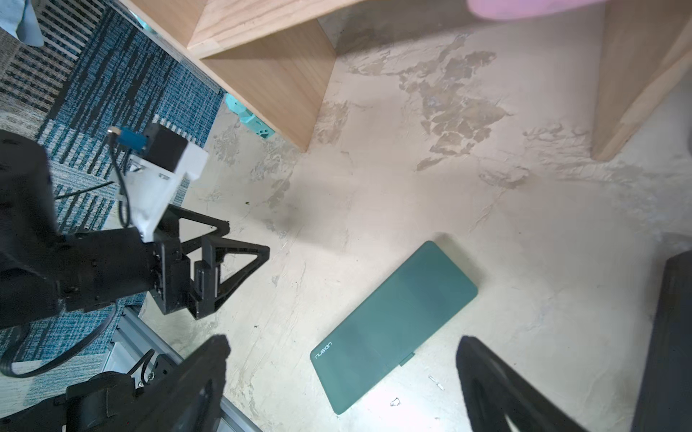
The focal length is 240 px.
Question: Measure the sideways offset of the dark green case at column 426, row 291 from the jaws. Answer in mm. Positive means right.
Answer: 89

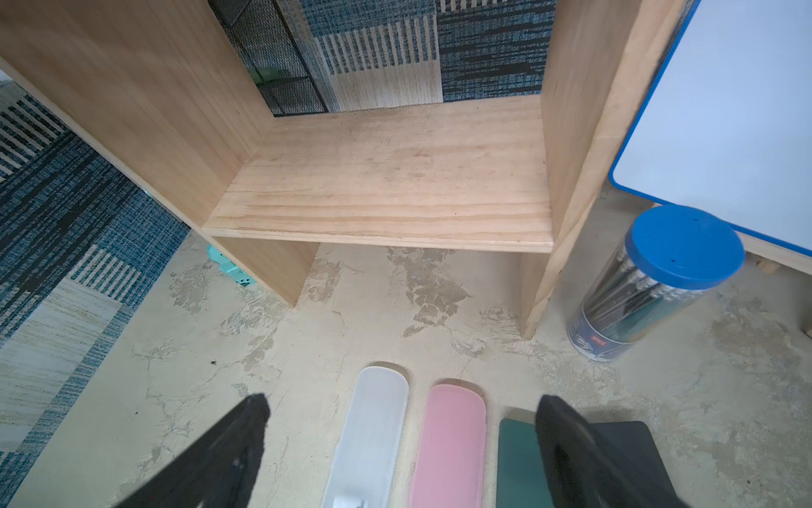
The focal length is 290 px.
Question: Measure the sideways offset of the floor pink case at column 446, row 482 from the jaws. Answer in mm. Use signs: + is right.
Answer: 52

